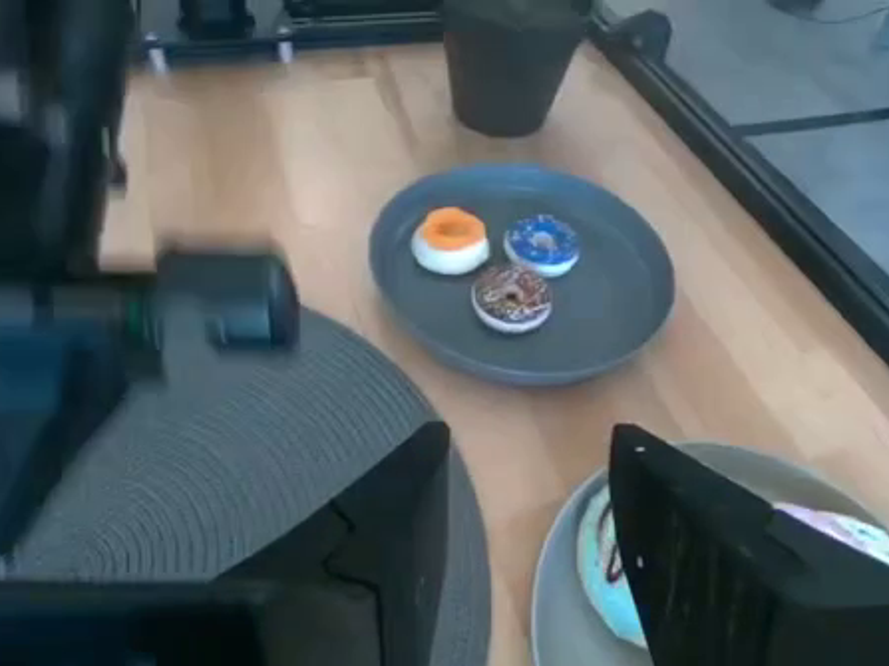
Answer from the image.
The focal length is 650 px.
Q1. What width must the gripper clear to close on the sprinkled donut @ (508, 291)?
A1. Roughly 1.8 inches.

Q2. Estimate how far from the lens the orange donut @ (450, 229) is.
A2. It's 16.3 inches away.

